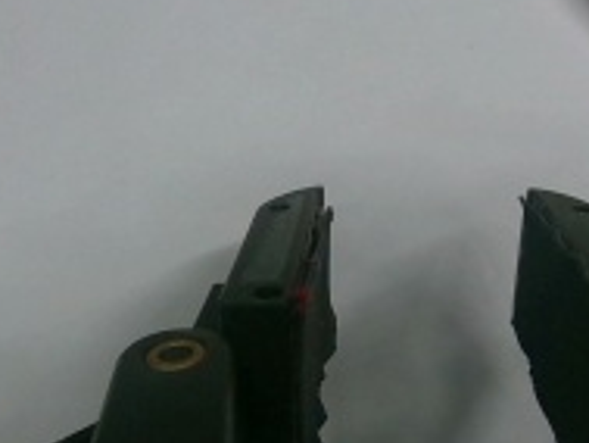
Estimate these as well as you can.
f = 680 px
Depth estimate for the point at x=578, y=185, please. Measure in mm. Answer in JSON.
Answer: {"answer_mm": 131}
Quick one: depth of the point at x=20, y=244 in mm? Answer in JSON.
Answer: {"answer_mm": 128}
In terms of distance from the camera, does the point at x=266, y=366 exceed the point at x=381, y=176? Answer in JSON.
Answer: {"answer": false}
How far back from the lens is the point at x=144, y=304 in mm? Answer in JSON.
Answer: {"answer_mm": 121}
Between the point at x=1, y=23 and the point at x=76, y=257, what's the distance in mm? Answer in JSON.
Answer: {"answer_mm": 63}
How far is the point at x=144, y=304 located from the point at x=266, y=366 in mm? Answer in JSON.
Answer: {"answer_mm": 53}
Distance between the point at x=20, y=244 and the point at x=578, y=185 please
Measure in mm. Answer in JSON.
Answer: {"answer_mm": 107}
